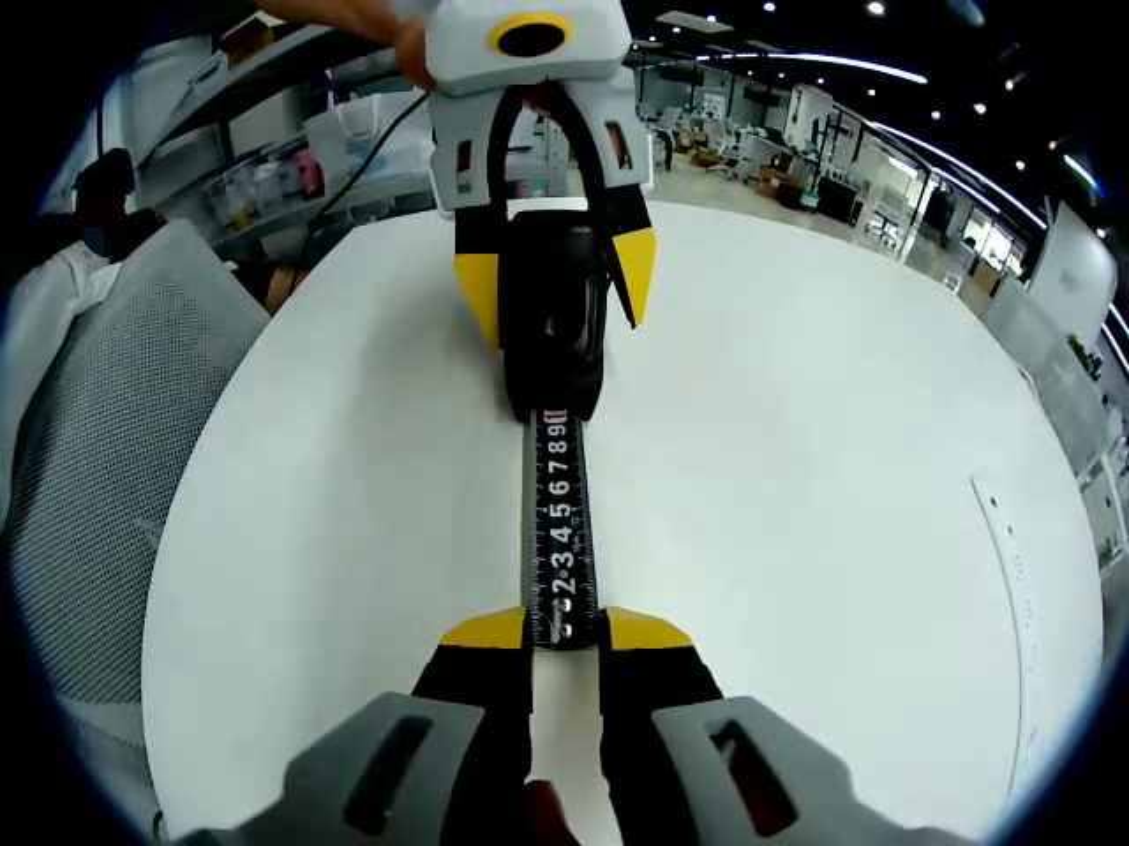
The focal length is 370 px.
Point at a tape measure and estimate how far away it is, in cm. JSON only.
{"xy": [561, 600], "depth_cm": 11.7}
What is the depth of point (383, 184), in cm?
67.8
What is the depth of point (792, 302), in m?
0.271
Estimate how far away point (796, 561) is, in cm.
13.6
